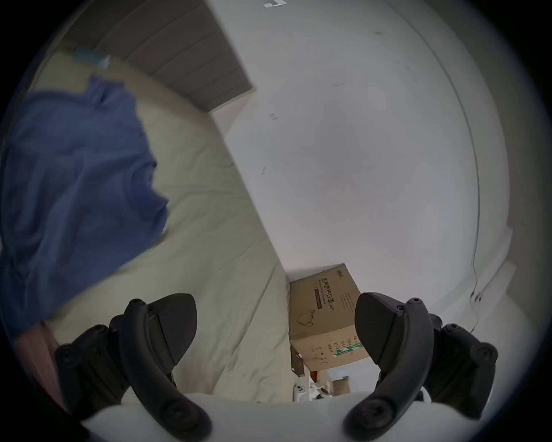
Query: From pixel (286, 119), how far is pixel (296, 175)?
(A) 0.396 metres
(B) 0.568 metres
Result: (A) 0.396 metres
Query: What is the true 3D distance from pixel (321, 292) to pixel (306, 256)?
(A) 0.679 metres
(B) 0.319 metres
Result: (B) 0.319 metres
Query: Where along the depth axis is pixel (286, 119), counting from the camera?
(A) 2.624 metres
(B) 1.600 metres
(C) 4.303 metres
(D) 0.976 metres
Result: (D) 0.976 metres
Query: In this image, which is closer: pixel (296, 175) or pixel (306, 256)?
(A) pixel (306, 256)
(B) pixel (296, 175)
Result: (B) pixel (296, 175)
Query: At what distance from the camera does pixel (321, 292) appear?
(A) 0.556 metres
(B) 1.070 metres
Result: (B) 1.070 metres
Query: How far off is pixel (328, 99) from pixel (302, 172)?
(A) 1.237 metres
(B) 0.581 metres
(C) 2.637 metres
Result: (B) 0.581 metres
